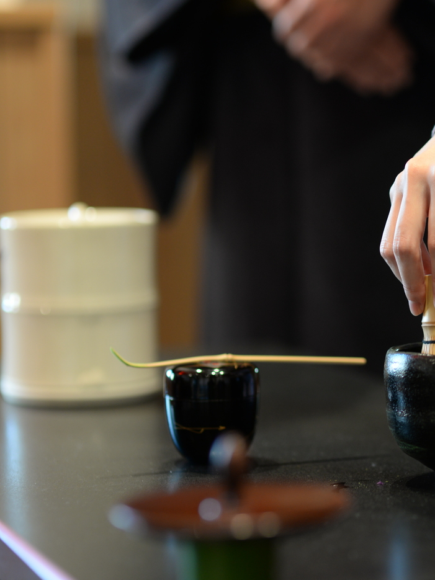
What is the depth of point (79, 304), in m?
1.782
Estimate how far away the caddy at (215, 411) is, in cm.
146.5
